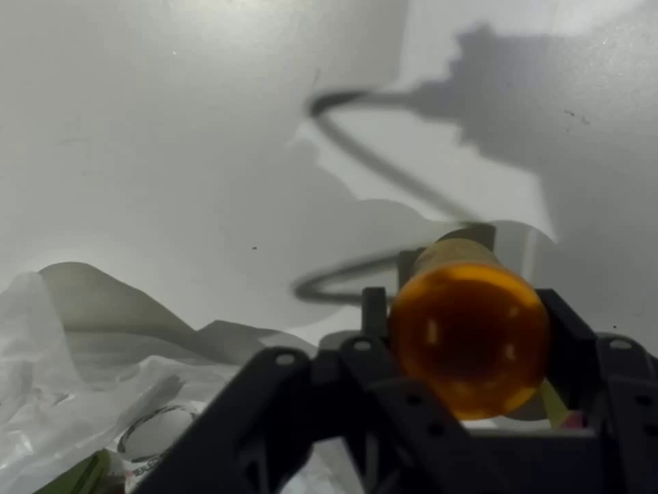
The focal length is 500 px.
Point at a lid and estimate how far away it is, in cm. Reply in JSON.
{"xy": [469, 343], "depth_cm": 15.0}
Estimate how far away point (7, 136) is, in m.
0.21
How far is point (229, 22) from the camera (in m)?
0.19
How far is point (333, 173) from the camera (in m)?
0.21
